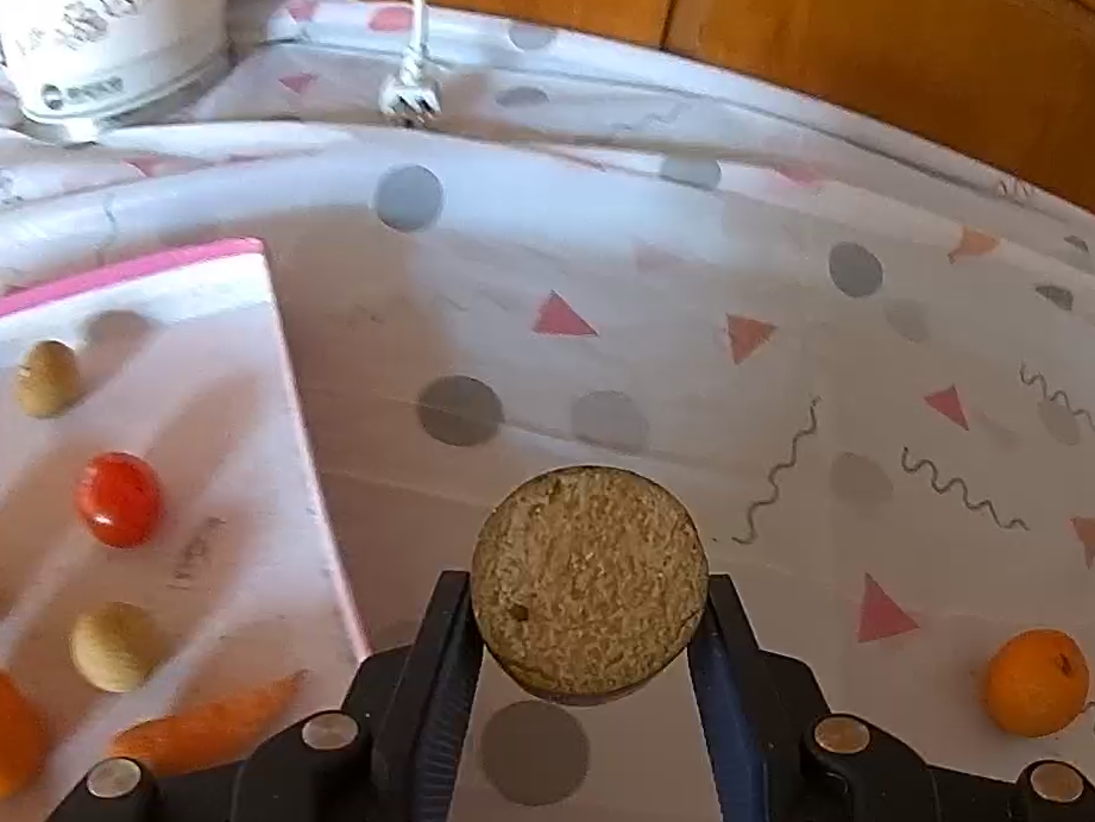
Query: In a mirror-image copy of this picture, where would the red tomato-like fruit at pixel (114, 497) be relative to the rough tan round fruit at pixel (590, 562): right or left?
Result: right
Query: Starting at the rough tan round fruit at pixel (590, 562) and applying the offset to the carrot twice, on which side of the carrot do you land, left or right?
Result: left
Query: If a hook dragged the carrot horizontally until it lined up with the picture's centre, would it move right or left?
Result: right
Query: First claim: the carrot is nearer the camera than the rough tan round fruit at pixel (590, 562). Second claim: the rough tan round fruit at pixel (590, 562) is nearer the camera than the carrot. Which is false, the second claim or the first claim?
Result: the first claim
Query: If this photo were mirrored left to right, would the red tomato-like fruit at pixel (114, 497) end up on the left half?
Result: no
